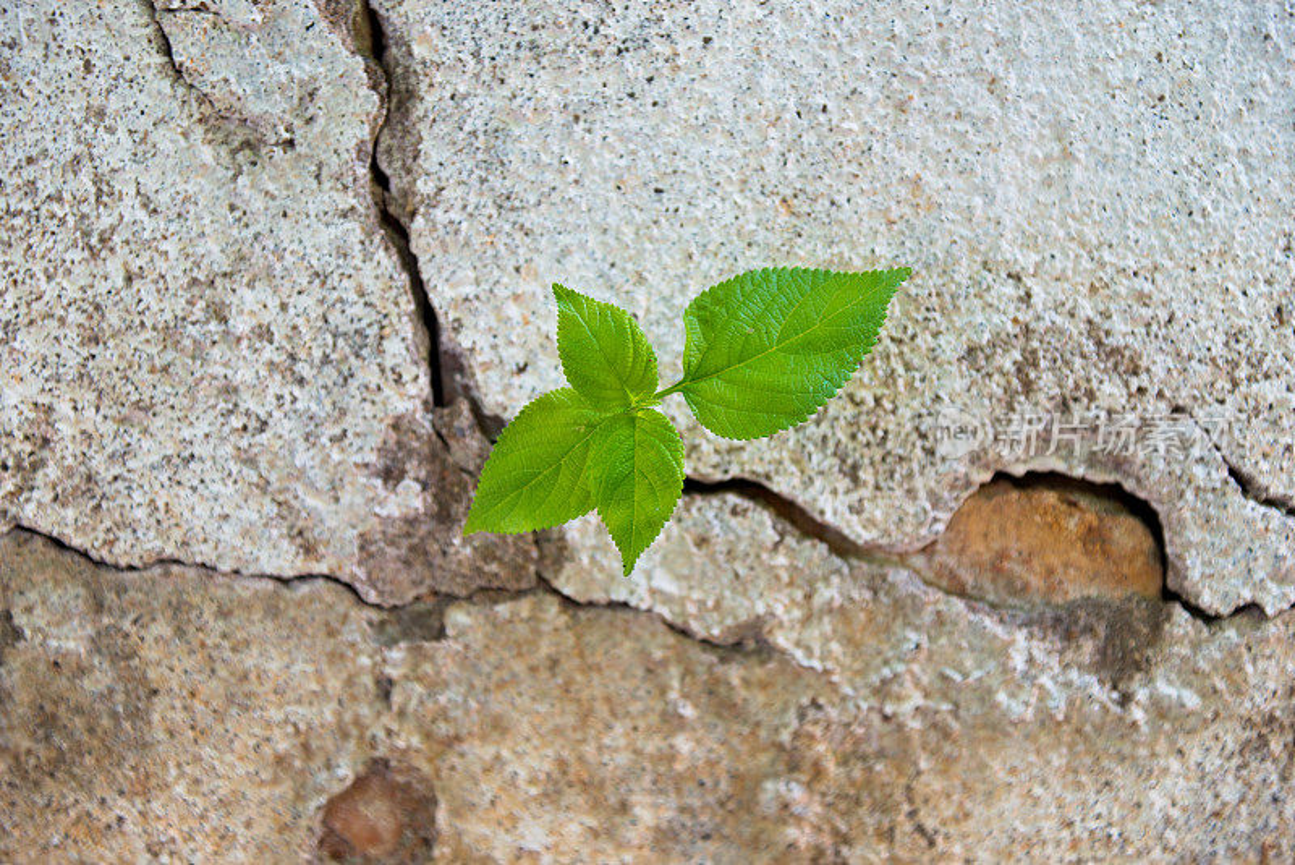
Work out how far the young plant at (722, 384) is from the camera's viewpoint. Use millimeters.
around 295 millimetres
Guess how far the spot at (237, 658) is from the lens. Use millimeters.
around 331 millimetres
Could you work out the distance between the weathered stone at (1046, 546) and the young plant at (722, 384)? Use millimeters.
around 115 millimetres
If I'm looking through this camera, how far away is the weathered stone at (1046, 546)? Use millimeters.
around 338 millimetres
